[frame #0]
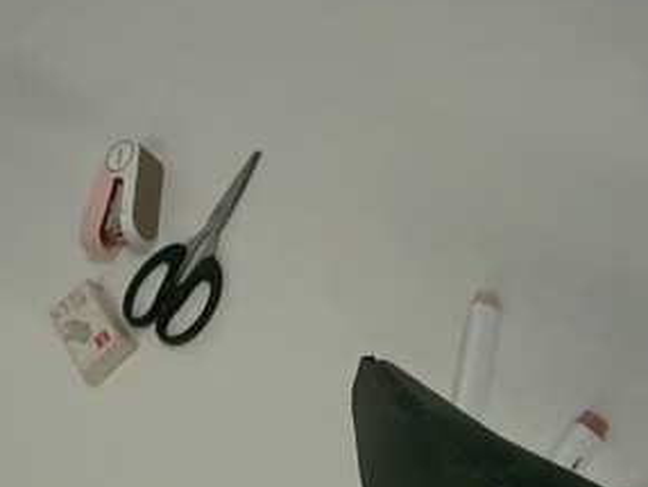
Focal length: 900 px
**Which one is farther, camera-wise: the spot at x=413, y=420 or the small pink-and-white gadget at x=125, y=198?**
The small pink-and-white gadget at x=125, y=198

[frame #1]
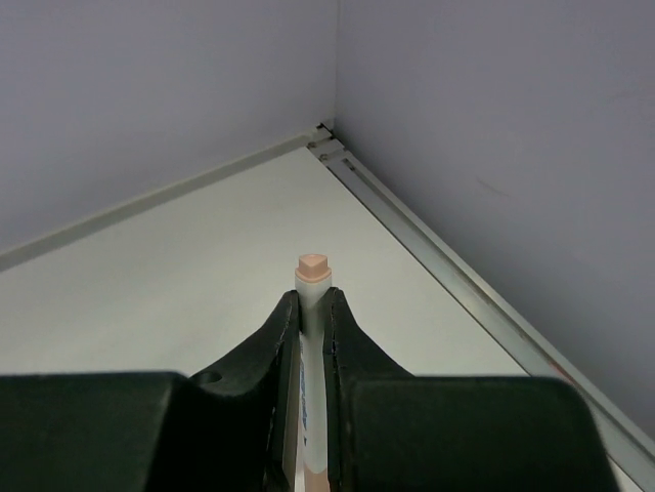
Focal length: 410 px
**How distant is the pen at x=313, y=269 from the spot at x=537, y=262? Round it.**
31 cm

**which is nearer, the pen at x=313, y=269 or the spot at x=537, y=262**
The pen at x=313, y=269

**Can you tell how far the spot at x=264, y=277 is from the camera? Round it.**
40 cm

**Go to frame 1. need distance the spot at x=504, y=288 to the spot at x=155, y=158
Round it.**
41 cm

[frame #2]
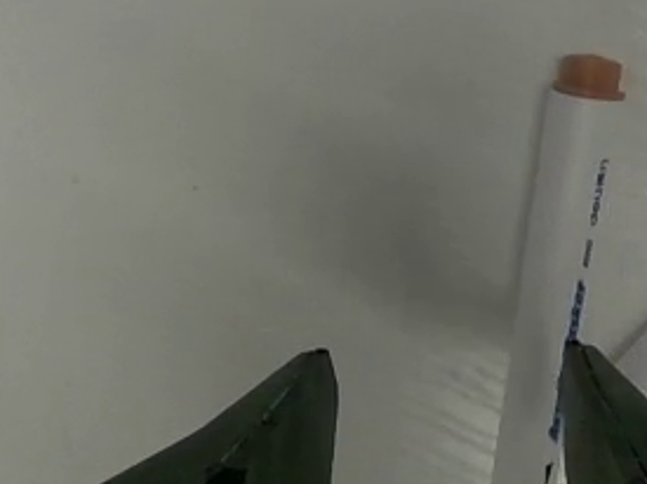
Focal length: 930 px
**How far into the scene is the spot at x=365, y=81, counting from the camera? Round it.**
17 cm

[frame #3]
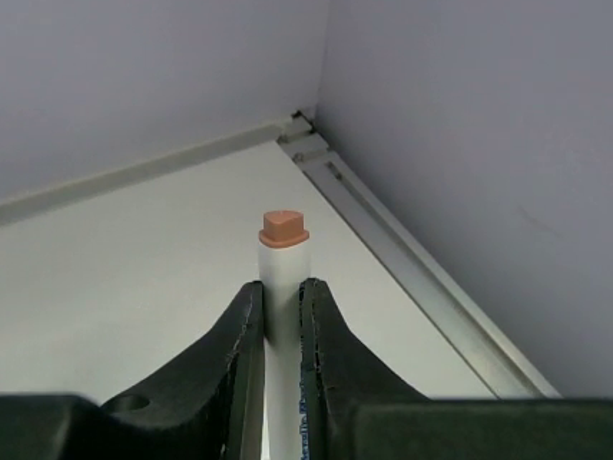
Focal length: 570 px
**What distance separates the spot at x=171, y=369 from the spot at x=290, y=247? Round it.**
6 cm

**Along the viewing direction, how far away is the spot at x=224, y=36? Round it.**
47 cm

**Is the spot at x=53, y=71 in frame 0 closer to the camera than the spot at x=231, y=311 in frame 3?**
No

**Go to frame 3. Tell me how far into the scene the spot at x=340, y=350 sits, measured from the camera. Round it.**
10 cm

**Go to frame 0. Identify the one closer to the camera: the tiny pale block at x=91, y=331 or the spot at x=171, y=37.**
The tiny pale block at x=91, y=331

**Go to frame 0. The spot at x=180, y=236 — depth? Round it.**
50 cm

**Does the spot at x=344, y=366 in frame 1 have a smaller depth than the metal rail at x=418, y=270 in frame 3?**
Yes

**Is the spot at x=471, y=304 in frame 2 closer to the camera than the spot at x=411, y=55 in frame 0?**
Yes

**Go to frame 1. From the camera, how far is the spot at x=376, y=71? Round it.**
45 cm

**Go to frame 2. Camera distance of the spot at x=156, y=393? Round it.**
20 cm

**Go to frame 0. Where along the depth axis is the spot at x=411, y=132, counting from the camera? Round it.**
46 cm

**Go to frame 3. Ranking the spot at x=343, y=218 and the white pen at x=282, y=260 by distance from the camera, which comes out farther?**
The spot at x=343, y=218

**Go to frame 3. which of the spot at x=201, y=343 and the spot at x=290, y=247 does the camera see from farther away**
The spot at x=290, y=247

